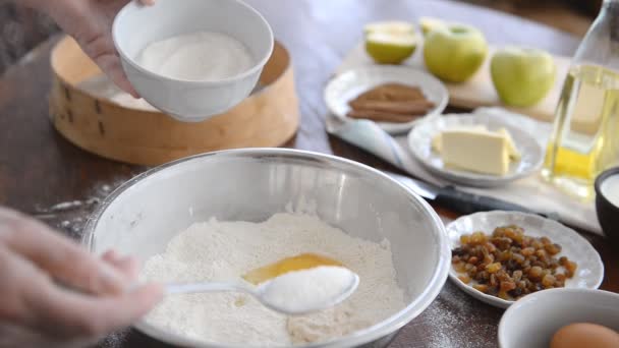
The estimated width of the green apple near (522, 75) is 6.7 cm.
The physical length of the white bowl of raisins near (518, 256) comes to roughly 12.4 cm.
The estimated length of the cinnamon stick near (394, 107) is 8.6 cm.
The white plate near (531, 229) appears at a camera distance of 92.0 cm.
